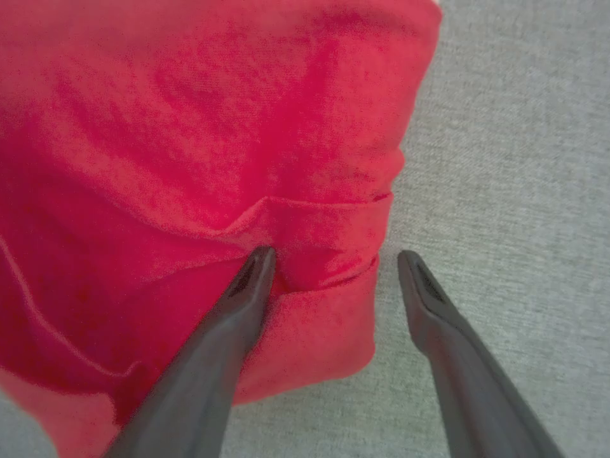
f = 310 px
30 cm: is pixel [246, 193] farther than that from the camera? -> No.
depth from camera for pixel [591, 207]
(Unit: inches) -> Close to 4.0 in.
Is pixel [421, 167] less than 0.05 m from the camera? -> No.
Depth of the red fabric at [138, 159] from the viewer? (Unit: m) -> 0.113 m.
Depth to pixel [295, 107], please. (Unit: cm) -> Approximately 10.7 cm.
